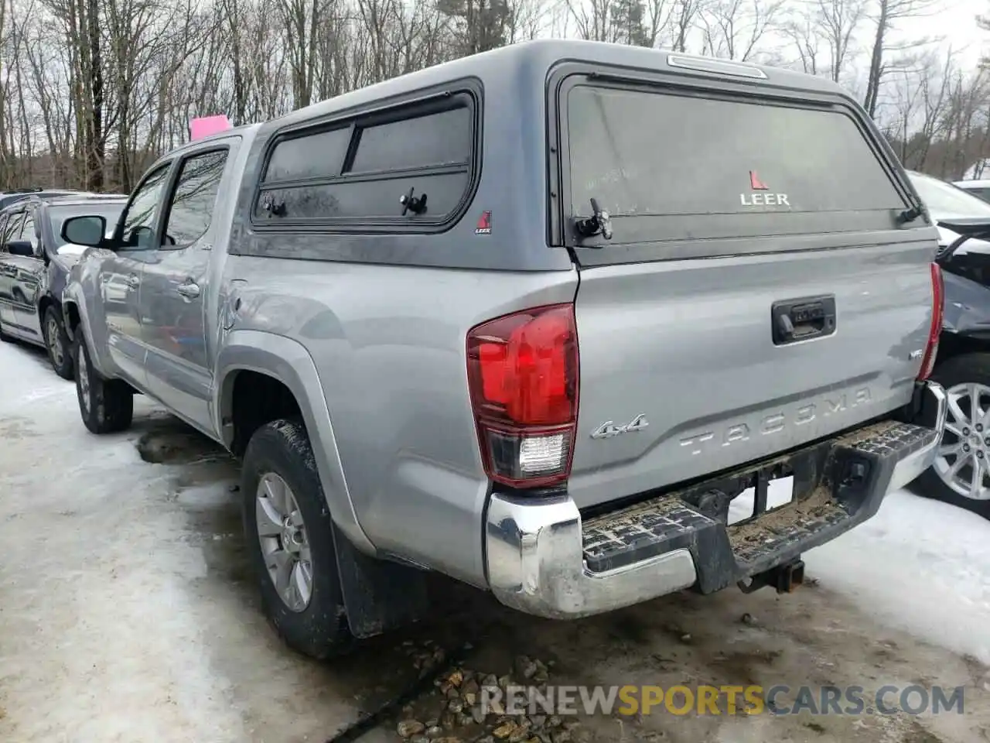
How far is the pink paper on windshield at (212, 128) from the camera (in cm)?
624.6
